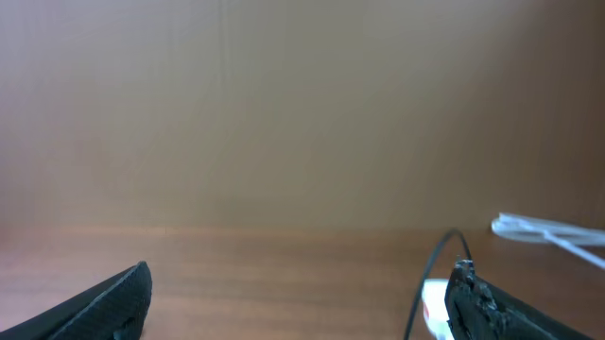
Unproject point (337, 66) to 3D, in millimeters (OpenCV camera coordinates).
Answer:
(69, -189, 564)

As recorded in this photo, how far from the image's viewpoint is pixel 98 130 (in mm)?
651

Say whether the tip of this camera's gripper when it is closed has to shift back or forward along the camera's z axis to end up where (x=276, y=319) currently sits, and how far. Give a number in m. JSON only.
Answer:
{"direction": "forward", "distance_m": 0.312}

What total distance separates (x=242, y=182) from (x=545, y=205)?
611mm

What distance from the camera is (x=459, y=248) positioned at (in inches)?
22.22

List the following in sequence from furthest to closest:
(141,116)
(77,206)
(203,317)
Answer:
(77,206) → (141,116) → (203,317)

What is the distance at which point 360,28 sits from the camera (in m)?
0.541

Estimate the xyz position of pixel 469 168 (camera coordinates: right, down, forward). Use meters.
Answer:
(0.331, -0.001, 0.595)

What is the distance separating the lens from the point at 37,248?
0.628 meters

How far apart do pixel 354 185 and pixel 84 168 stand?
0.597 metres

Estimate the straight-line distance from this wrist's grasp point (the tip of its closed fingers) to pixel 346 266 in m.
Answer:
0.454

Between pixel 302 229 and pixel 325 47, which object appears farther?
pixel 302 229

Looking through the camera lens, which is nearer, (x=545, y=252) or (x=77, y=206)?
(x=545, y=252)

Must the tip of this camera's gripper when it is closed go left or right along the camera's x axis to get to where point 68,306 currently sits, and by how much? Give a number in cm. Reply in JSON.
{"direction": "left", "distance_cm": 5.0}

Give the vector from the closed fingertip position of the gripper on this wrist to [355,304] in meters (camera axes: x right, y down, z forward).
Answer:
(0.079, 0.155, 0.333)

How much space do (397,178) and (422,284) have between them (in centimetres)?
21.8

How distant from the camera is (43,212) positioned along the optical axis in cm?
72.7

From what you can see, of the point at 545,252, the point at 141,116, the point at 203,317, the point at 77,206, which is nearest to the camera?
the point at 203,317

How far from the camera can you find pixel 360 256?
1.820 feet

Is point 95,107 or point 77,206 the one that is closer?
point 95,107

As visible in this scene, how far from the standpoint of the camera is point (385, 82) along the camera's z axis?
0.564 metres

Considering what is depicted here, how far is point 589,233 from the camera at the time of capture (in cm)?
56.3

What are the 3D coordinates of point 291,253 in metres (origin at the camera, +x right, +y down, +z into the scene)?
(-0.015, 0.157, 0.571)

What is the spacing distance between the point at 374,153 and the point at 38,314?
59.8 cm

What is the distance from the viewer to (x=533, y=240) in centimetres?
58.2

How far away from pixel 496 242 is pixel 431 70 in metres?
0.349

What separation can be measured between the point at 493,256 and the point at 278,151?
1.439 ft
